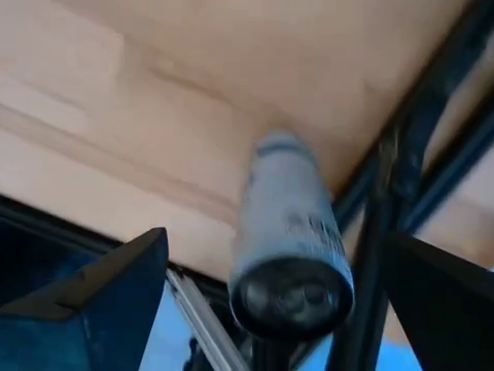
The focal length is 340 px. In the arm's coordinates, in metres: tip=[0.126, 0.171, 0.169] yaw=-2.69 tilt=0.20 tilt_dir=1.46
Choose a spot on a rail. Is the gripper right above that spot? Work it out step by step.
Rail: pixel (413, 165)
Spot straight below the gripper: (285, 95)
Gap right in the picture ≈ 0.092 m
Gap up in the picture ≈ -0.033 m
Picture right, in the arm's axes = (cos(yaw), sin(yaw)) = (cos(-2.69), sin(-2.69)) = (-0.900, -0.436)
Picture up, in the arm's axes = (-sin(yaw), cos(yaw)) = (0.436, -0.900)
Move = gap right × picture right + gap up × picture up = 0.092 × (-0.900, -0.436) + (-0.033) × (0.436, -0.900) = (-0.097, -0.010) m
Goal = tip + move = (0.126, 0.171) + (-0.097, -0.010) = (0.029, 0.161) m
Length of the move = √((-0.097)² + (-0.010)²) = 0.098 m
Lined up (within 0.02 m)? 0.098 ≥ 0.02, so no
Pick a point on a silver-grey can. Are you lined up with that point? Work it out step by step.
Silver-grey can: pixel (289, 242)
Spot straight below the gripper: (285, 95)
Gap right in the picture ≈ 0.005 m
Gap up in the picture ≈ -0.022 m
Picture right, in the arm's axes = (cos(yaw), sin(yaw)) = (cos(-2.69), sin(-2.69)) = (-0.900, -0.436)
Picture up, in the arm's axes = (-sin(yaw), cos(yaw)) = (0.436, -0.900)
Move = gap right × picture right + gap up × picture up = 0.005 × (-0.900, -0.436) + (-0.022) × (0.436, -0.900) = (-0.014, 0.018) m
Goal = tip + move = (0.126, 0.171) + (-0.014, 0.018) = (0.112, 0.189) m
Length of the move = √((-0.014)² + 0.018²) = 0.023 m
Lined up (within 0.02 m)? 0.023 ≥ 0.02, so no
